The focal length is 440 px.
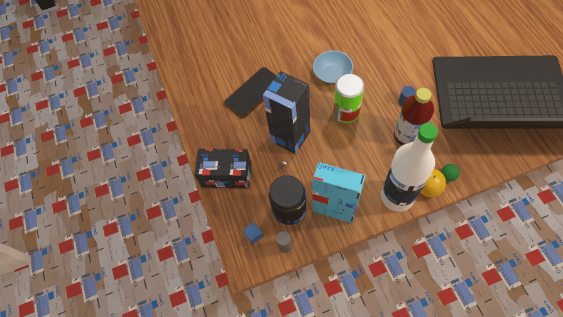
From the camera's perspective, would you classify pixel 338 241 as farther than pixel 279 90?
Yes

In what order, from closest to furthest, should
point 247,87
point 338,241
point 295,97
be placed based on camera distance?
1. point 295,97
2. point 338,241
3. point 247,87

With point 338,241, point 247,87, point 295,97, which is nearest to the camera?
point 295,97

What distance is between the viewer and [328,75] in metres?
1.156

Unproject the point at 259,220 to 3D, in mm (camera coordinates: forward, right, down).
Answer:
(998, -49, 141)

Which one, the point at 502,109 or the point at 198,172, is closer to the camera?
the point at 198,172

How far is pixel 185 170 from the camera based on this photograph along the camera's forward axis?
1789 mm

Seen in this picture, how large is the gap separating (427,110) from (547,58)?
44.6 centimetres

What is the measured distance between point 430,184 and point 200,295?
97.1 centimetres

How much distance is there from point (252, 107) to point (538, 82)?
2.356 ft

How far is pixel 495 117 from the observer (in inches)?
34.12

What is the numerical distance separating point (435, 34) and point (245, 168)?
0.654m

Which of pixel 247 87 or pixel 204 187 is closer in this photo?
pixel 204 187

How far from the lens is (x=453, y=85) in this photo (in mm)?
1108

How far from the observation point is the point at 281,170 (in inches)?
41.29

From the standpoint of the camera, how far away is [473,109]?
107.3 centimetres

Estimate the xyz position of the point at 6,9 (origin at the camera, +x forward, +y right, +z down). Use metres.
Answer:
(2.263, -1.418, -0.770)

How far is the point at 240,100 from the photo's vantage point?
1.134m

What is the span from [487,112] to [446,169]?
0.206 m

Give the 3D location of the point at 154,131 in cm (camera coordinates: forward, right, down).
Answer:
(188.0, -54.3, -11.7)

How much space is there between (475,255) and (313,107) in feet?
2.926

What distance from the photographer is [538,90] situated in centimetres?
108.5

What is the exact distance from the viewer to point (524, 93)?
3.554ft
